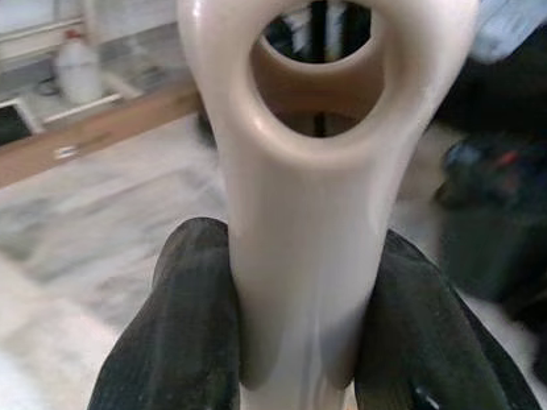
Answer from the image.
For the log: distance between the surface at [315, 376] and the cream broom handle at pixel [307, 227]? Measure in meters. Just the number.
0.028
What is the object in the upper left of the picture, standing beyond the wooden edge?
It appears to be a whitish plastic bottle or jug.
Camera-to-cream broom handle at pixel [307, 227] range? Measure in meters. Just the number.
0.063
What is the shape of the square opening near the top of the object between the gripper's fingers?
The opening is rounded, not square.
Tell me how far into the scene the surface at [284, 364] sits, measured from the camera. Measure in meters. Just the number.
0.083
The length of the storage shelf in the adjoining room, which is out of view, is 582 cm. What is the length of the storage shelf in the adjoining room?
582 cm.
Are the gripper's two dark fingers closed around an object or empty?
The fingers are closed around a smooth, pale object.
